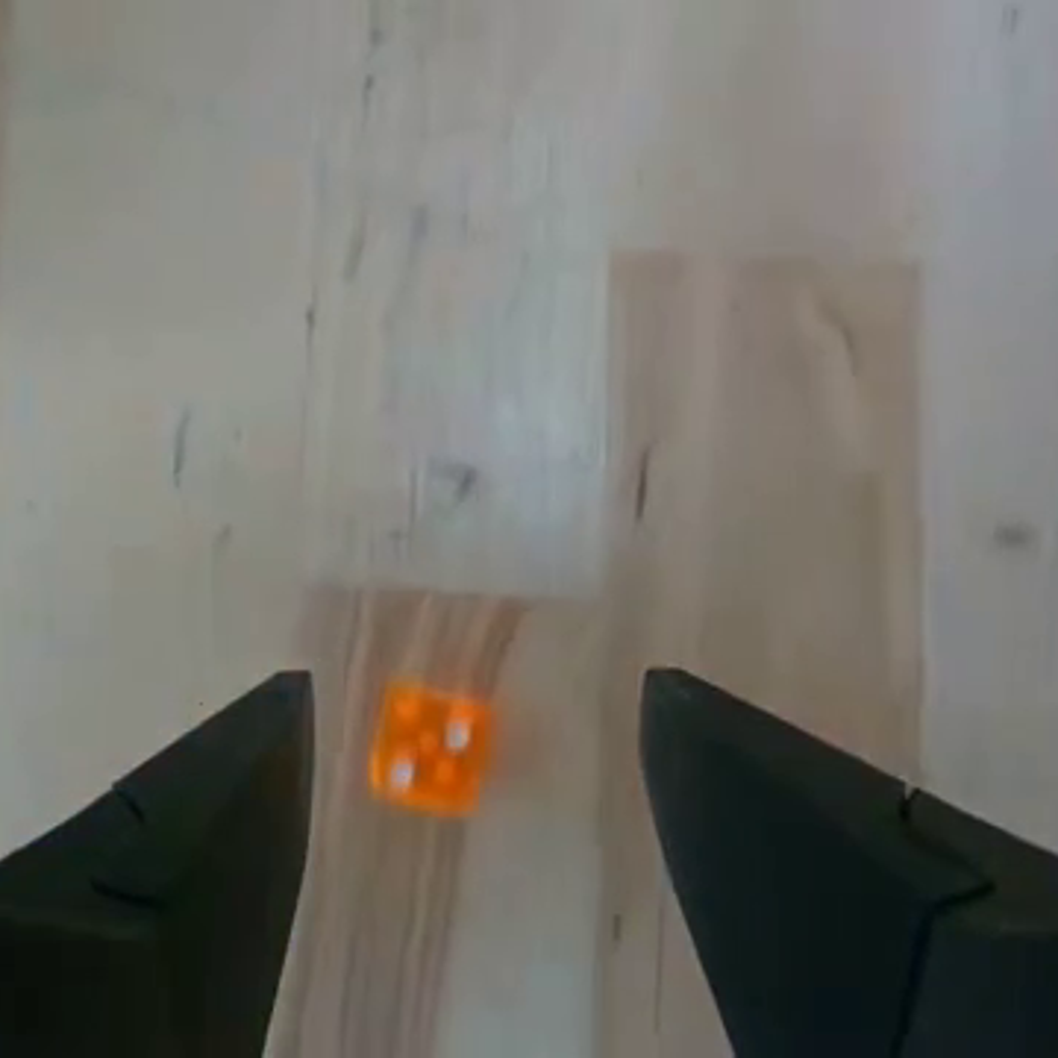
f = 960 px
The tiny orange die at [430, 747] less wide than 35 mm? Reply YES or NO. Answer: YES
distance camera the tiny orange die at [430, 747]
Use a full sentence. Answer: The range from the camera to the tiny orange die at [430, 747] is 5 in.
